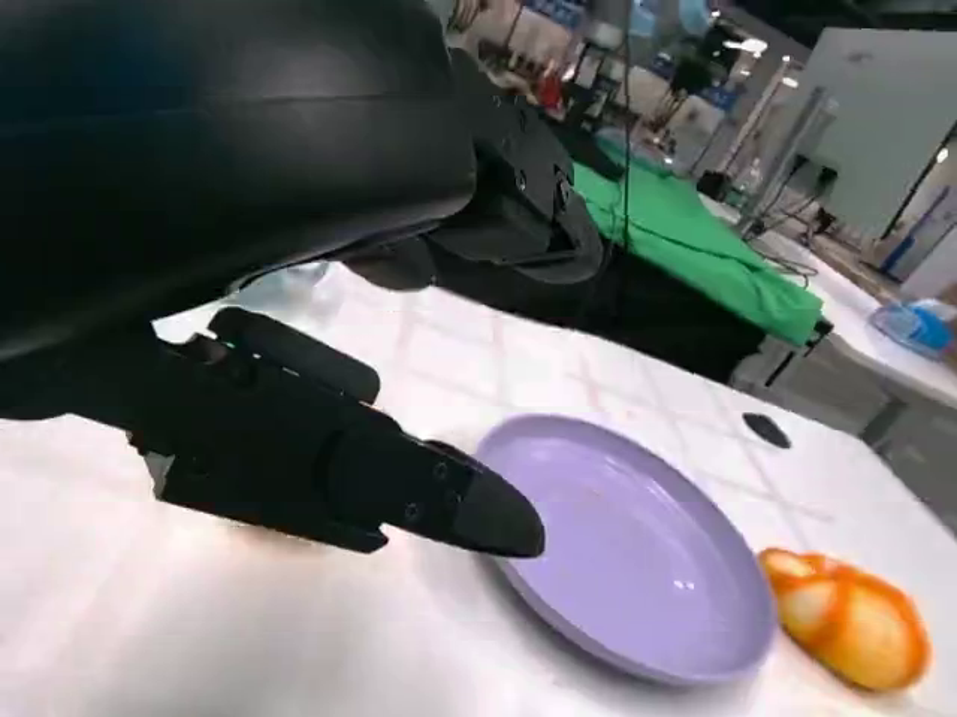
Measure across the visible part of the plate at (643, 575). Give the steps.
Physical size: about 19.0 cm
Edges: (482, 439), (757, 667)
Size in the image = sqrt((757 - 482)^2 + (667 - 439)^2) = 357 px
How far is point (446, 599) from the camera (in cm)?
28.7
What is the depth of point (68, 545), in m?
0.23
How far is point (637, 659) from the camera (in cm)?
26.9
